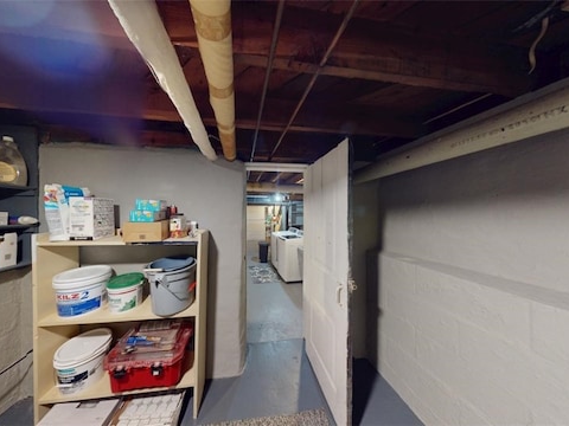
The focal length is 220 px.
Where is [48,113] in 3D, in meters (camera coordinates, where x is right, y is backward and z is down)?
(-1.45, -1.14, -0.60)

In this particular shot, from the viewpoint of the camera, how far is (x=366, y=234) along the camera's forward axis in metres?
2.02

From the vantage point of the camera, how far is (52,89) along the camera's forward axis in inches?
37.7

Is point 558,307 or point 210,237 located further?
point 210,237

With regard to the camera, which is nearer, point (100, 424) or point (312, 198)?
point (100, 424)

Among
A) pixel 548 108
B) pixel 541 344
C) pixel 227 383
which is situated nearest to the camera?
pixel 548 108

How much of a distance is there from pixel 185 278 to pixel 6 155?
1.39 m

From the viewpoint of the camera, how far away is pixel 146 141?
1498 millimetres

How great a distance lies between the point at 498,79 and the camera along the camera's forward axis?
100cm

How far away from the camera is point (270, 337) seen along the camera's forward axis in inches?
87.7

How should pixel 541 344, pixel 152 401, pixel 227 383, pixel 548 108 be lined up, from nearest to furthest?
pixel 548 108 → pixel 541 344 → pixel 152 401 → pixel 227 383

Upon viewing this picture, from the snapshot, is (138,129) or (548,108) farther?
(138,129)

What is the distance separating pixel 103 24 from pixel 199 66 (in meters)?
0.39

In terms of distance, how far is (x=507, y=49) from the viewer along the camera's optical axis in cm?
100

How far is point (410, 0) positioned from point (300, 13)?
336 millimetres

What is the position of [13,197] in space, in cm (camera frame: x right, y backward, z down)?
(-180, -121, -10)

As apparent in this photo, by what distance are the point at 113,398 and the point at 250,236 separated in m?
6.93

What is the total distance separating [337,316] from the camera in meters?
1.38

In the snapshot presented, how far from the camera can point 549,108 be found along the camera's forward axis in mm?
798

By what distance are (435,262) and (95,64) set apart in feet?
7.07

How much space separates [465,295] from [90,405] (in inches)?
86.2

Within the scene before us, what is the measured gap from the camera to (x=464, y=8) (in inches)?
30.9

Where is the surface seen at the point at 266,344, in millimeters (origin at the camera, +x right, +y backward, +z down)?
(-221, -2100, 1289)
